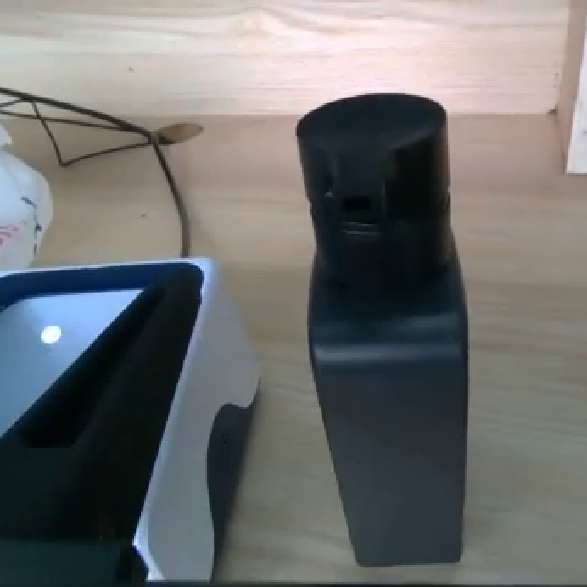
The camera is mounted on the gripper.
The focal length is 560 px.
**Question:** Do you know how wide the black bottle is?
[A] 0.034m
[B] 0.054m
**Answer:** A

